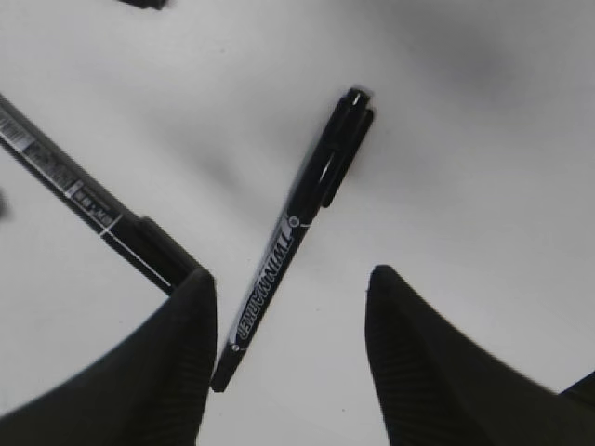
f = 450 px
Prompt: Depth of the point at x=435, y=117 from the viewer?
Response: 15.6 centimetres or so.

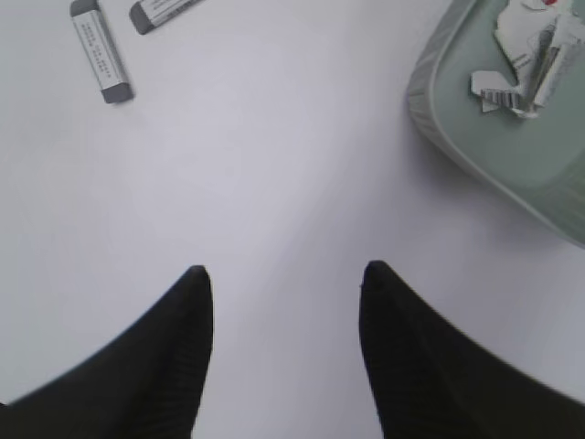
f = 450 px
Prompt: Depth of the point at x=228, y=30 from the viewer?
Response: 27.3 centimetres or so.

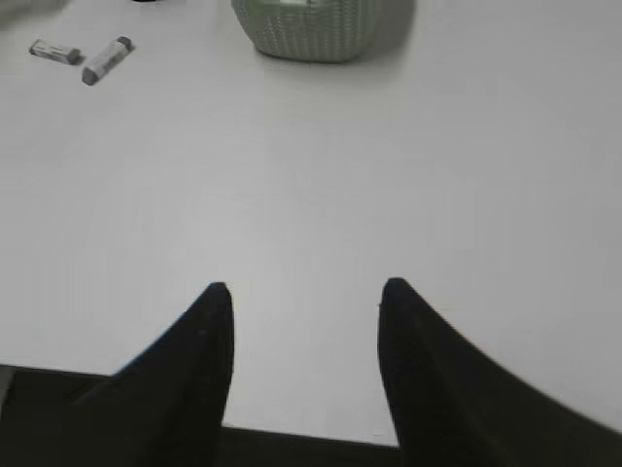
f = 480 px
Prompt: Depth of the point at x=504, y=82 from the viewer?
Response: 44.3 centimetres or so.

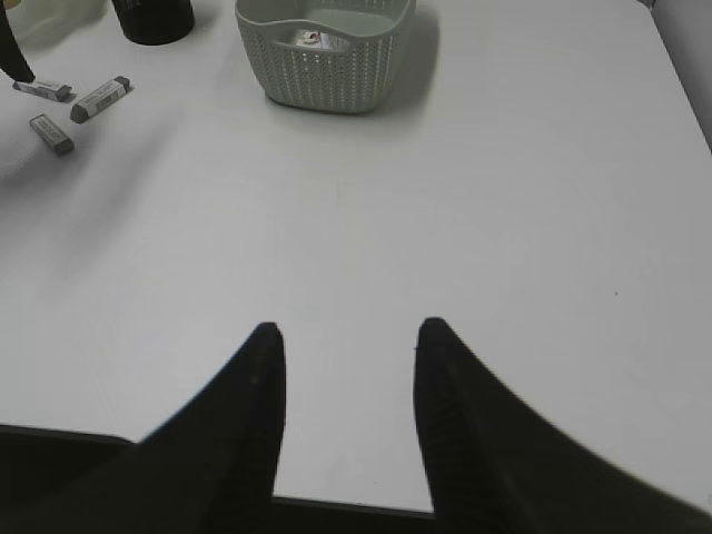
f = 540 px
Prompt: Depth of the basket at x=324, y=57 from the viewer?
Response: 45.5 centimetres or so.

